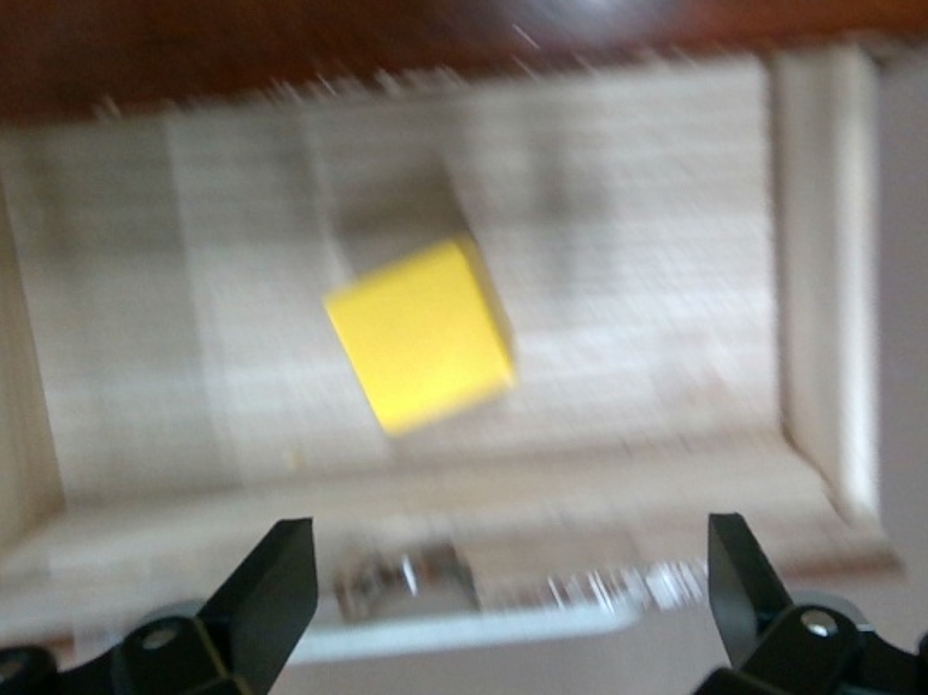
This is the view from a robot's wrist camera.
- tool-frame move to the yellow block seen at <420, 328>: 0.033 metres left, then 0.038 metres up, then 0.062 metres forward
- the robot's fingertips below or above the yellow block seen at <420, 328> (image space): below
